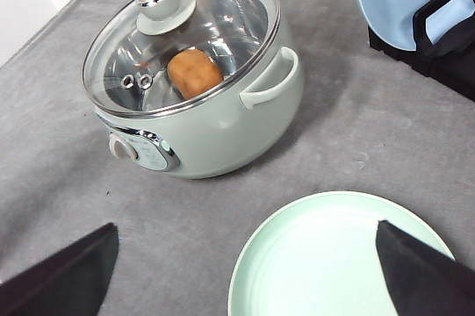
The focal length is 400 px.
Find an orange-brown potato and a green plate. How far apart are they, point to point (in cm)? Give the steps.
Orange-brown potato: pixel (192, 72), depth ≈ 46.9 cm
Green plate: pixel (307, 290), depth ≈ 37.0 cm
Gap across the image ≈ 25.0 cm
Depth gap = 46.9 − 37.0 = 9.9 cm
Total distance = √(gap across the image² + depth gap²) = √(25.0² + 9.9²) = 26.9 cm
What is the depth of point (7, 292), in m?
0.082
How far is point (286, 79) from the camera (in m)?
0.376
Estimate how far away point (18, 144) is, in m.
0.656
